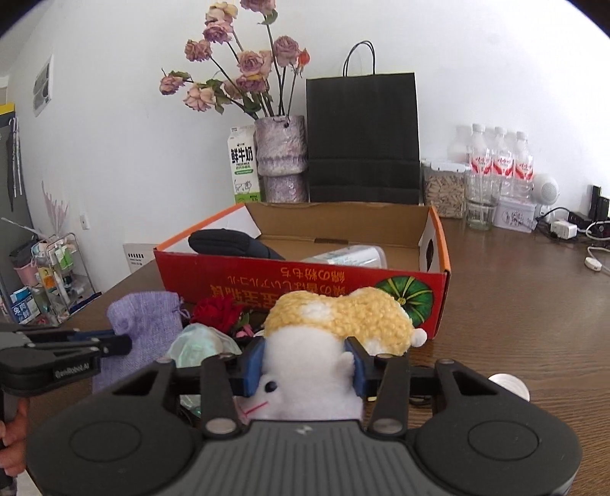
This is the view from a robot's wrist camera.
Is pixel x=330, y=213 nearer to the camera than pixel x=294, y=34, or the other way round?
Pixel x=330, y=213.

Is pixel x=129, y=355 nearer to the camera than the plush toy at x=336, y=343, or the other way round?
The plush toy at x=336, y=343.

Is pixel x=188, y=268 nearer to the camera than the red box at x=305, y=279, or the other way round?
The red box at x=305, y=279.

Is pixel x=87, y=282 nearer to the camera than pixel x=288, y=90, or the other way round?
Pixel x=288, y=90.

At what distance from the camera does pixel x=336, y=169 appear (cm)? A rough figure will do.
Approximately 61 centimeters.

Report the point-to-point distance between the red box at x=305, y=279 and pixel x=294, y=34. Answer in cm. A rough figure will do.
Approximately 72 centimeters.

